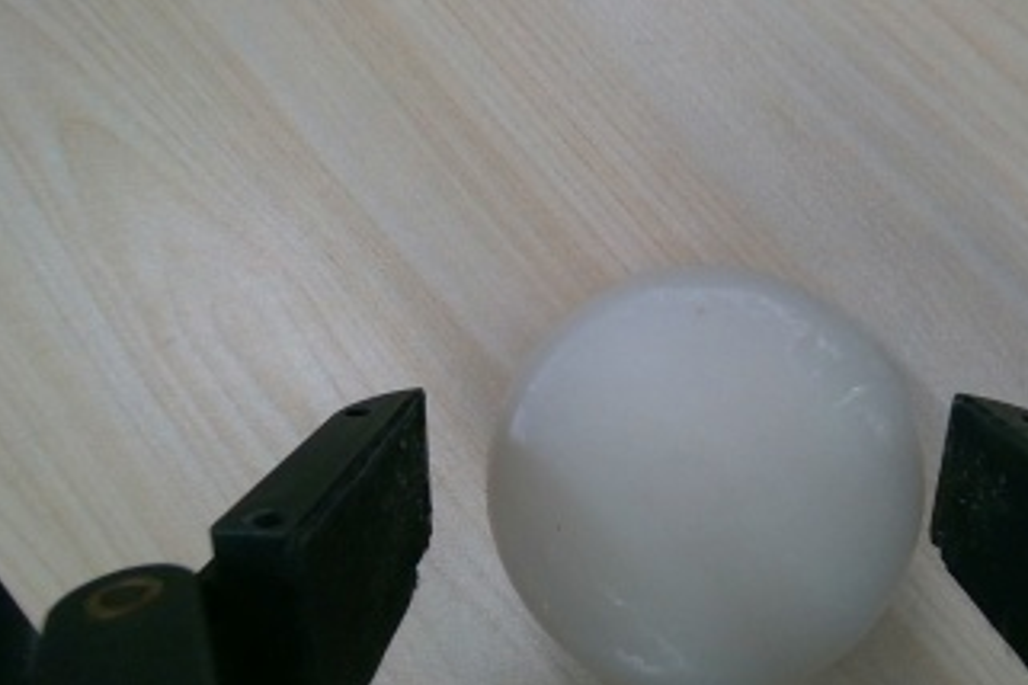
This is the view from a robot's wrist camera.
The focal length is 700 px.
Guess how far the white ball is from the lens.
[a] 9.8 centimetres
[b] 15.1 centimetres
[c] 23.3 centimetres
[a]
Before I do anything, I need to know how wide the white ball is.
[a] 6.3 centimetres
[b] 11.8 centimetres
[a]
